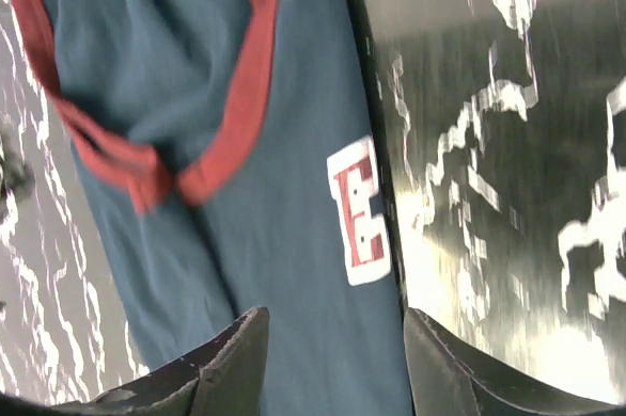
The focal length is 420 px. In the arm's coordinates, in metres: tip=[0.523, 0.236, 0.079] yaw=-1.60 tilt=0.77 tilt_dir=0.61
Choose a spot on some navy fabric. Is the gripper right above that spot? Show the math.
Navy fabric: at (146, 66)
Spot straight below the gripper: (404, 267)
Error right in the image ≈ -0.150 m
Error up in the image ≈ 0.101 m
Image right, in the arm's axes = (cos(yaw), sin(yaw)) = (cos(-1.60), sin(-1.60)) = (-0.029, -1.000)
Image up, in the arm's axes = (-sin(yaw), cos(yaw)) = (1.000, -0.029)
Move = error right × image right + error up × image up = -0.150 × (-0.029, -1.000) + 0.101 × (1.000, -0.029) = (0.105, 0.147) m
Goal = tip + move = (0.523, 0.236) + (0.105, 0.147) = (0.628, 0.383) m
Distance to move = √(0.105² + 0.147²) = 0.181 m
Lined up (within 0.02 m)? 0.181 ≥ 0.02, so no
